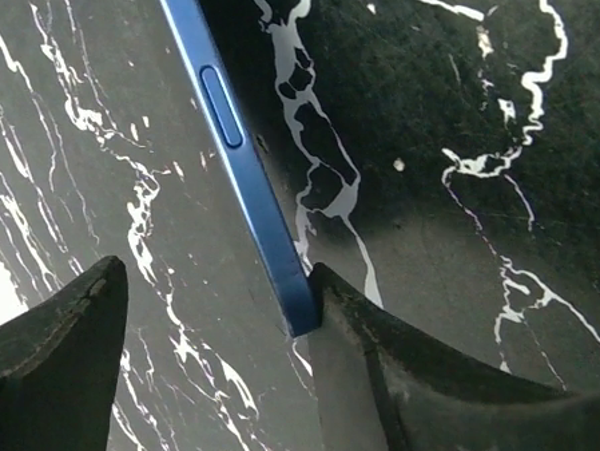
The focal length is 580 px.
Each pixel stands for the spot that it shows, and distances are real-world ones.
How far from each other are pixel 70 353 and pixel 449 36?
3.95 inches

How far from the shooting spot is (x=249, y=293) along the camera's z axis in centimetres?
22.2

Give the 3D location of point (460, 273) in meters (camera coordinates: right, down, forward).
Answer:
(0.040, 0.012, 0.154)

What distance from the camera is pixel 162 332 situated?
289 mm

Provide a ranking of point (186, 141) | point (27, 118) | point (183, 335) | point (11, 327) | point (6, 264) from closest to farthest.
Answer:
point (11, 327) < point (186, 141) < point (183, 335) < point (27, 118) < point (6, 264)

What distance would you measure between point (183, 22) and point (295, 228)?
80 mm

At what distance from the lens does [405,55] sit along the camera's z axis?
13.7cm

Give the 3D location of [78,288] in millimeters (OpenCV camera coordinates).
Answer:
(-46, 13, 115)

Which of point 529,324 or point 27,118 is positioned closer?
point 529,324

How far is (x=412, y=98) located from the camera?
141mm

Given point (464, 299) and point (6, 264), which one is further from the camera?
point (6, 264)

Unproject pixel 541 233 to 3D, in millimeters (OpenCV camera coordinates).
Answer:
(52, 2, 135)

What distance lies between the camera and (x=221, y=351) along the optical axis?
0.838ft

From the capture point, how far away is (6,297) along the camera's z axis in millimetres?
464

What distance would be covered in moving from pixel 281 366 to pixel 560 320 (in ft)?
0.373

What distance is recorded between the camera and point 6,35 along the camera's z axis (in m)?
0.274

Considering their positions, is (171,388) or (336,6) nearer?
(336,6)

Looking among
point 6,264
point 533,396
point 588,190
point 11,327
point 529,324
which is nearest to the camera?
point 533,396

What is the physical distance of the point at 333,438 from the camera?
12.0 centimetres

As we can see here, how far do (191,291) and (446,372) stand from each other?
0.182 meters

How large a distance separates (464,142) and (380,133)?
22 mm

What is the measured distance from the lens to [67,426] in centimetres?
9.4
